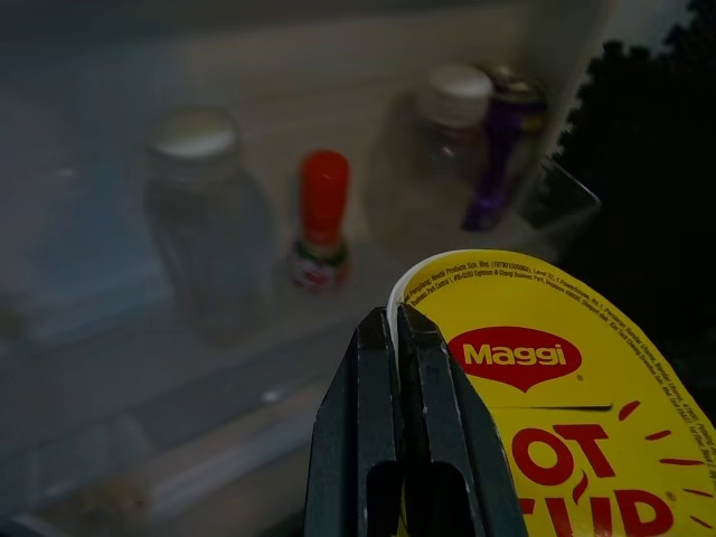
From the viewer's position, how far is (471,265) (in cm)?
14.8

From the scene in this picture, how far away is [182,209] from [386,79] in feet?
0.489

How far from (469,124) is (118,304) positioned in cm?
24.8

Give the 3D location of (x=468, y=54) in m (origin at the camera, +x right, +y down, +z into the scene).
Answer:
(0.073, -0.146, 0.307)

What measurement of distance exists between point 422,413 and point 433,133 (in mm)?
236

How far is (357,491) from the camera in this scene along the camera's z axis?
0.064 m

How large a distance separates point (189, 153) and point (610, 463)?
199mm

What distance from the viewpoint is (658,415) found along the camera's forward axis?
0.438 feet

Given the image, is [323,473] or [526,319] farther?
[526,319]

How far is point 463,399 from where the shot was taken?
0.255ft

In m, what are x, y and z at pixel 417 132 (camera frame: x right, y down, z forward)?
(0.036, -0.086, 0.287)

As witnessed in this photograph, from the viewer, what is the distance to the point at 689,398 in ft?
0.451

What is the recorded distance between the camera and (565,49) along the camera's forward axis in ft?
1.001

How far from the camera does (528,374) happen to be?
0.137 m

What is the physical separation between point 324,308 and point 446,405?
0.251 m

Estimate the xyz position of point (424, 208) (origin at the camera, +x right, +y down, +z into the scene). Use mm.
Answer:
(44, -41, 315)

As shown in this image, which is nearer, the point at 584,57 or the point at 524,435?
the point at 524,435

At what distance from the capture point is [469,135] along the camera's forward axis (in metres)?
0.283

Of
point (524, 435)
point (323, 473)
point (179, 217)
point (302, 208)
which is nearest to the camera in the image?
point (323, 473)

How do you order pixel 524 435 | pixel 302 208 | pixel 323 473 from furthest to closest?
1. pixel 302 208
2. pixel 524 435
3. pixel 323 473

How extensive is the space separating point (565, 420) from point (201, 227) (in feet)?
0.625

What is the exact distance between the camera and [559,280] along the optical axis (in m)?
0.151
